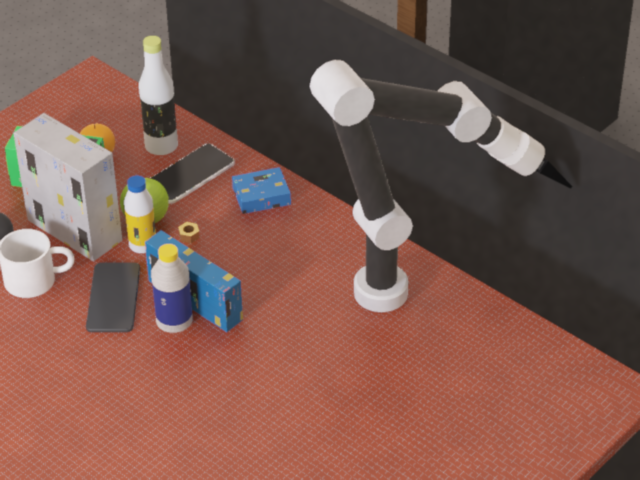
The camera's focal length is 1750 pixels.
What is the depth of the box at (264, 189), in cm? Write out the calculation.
Physical size ≈ 8.9 cm
Edge pixels: (236, 195), (286, 185)
Size in the image = √((286 − 236)² + (195 − 185)²) = 51 px
Distance = focal length × physical size / size in the image = 1750 × 8.9 / 51 = 305.4 cm
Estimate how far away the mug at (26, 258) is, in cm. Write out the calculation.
Physical size ≈ 11.0 cm
Edge pixels: (5, 237), (52, 284)
Size in the image = √((52 − 5)² + (284 − 237)²) = 66 px
Distance = focal length × physical size / size in the image = 1750 × 11.0 / 66 = 291.7 cm
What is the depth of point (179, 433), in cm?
267.3
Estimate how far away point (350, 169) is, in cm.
266.9
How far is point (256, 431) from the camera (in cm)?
267.5
